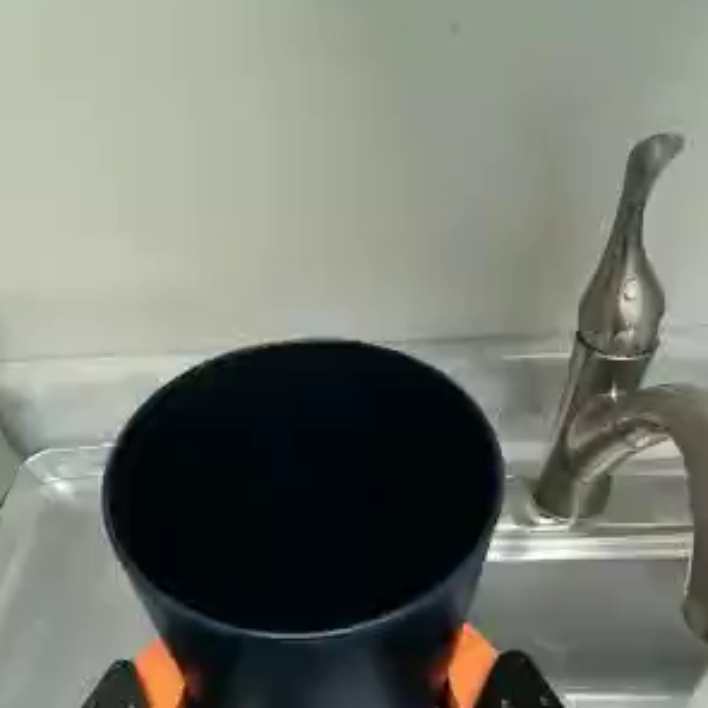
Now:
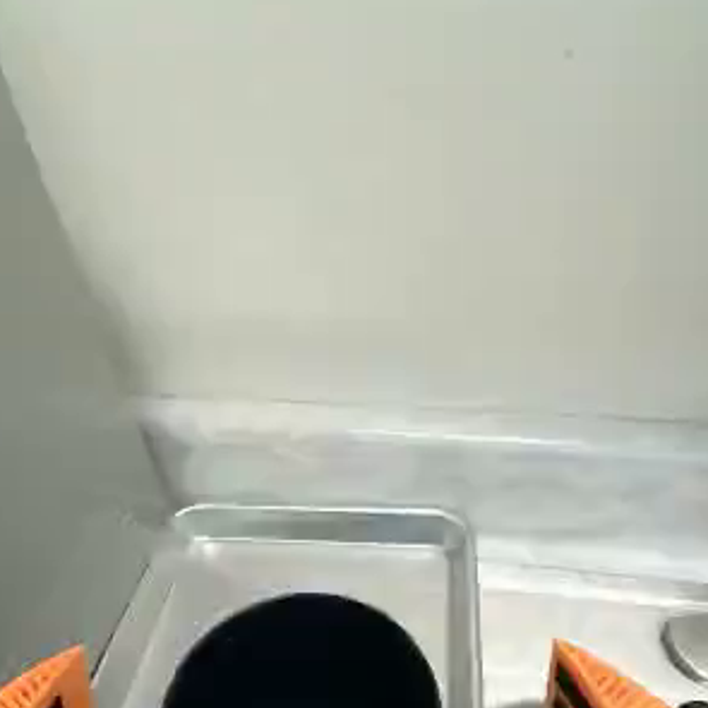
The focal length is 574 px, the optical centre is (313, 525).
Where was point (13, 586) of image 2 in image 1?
out of view
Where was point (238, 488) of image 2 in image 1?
[76, 434]
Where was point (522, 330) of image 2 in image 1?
[262, 282]
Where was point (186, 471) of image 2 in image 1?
[26, 423]
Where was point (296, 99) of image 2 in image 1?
[40, 117]
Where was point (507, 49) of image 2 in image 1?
[182, 74]
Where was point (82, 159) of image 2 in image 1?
out of view
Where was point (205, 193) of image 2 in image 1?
out of view
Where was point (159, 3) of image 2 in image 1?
out of view
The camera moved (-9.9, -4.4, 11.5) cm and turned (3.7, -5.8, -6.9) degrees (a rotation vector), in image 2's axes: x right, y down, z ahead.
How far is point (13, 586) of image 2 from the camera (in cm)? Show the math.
In image 1: out of view, so can't triangulate
Depth by eye ≈ 28.0 cm
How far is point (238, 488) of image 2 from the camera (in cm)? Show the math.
In image 1: (76, 434)
Lens distortion: small
With the camera's turn undone = (76, 434) rotated by (-3.7, 5.8, 6.9) degrees = (153, 451)
Parallax in x = 153 - 238 = -85 px
Pixels from centre = 153 - 313 = -160 px
Depth = (focal length × move right - pixels from centre × move ahead) / parallax = (574 × (-9.9) - (-160) × 11.5) / (-85) = (-5682.6 - (-1840)) / (-85) = -3842.6 / (-85) = 45.2 cm
